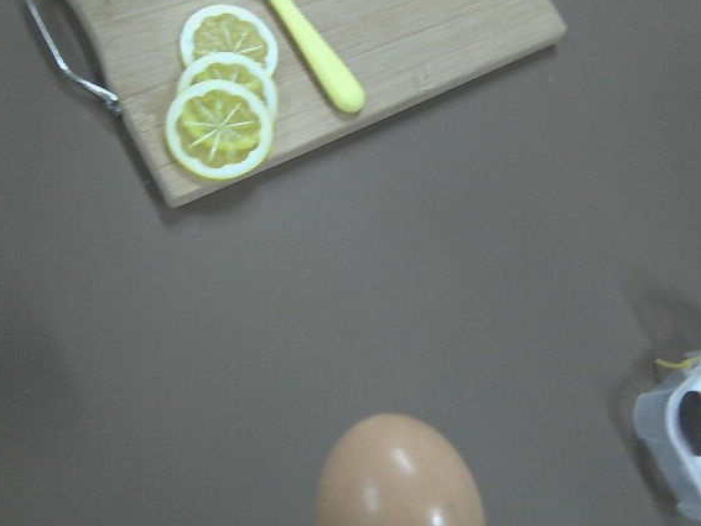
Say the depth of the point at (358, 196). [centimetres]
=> 37cm.
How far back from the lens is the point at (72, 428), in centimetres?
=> 29cm.
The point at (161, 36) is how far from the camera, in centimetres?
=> 33cm.
